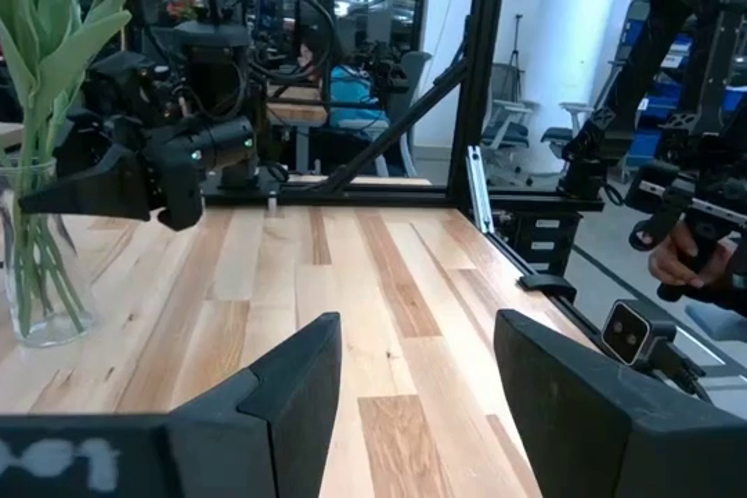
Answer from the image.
Work out how far left or right the vase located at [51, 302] is from the claw. (Unit: cm)
27.3 cm left
By how much should the gripper move forward to bring its tips level with the vase in cm?
22.1 cm
